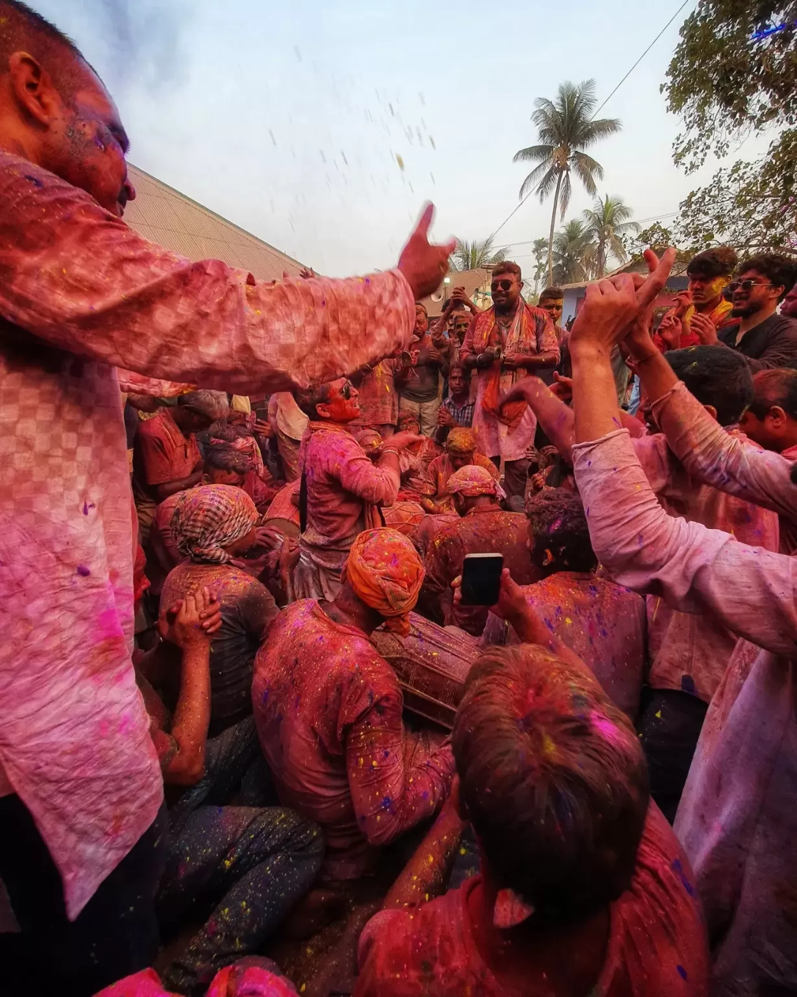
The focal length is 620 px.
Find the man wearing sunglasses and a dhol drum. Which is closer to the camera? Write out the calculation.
Man wearing sunglasses: pixel (500, 370), depth ≈ 350.0 cm
Dhol drum: pixel (429, 666), depth ≈ 158.4 cm
Compare the depths: 158.4 < 350.0
Answer: dhol drum
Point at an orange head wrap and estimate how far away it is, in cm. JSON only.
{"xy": [386, 576], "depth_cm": 129.6}
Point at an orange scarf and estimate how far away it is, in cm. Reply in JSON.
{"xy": [511, 348], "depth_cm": 342.6}
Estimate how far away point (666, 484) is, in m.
1.286
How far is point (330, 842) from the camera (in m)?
1.339
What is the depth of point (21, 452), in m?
0.724
